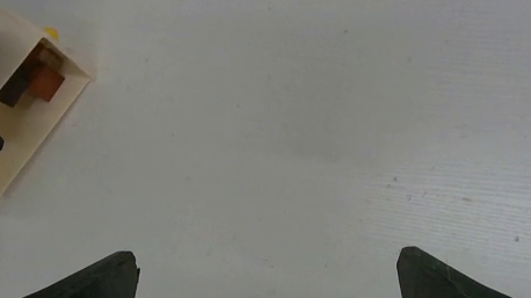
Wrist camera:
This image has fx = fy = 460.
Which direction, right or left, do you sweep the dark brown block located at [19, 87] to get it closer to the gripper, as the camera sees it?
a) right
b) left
a

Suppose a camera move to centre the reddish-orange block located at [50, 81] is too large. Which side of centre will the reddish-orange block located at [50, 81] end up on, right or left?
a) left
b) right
b

